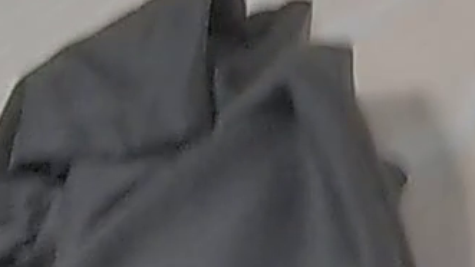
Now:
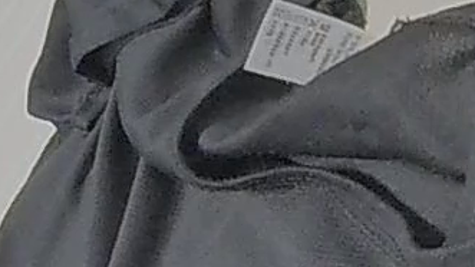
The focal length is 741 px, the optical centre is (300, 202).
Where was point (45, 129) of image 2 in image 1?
out of view
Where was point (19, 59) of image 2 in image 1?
out of view
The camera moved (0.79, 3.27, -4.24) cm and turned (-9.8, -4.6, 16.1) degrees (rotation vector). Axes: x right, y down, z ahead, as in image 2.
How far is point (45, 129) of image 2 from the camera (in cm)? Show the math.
Same point in image 1: out of view, so can't triangulate
Depth ≈ 40.9 cm
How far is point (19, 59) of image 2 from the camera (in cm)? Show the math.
Same point in image 1: out of view, so can't triangulate
Depth ≈ 51.0 cm
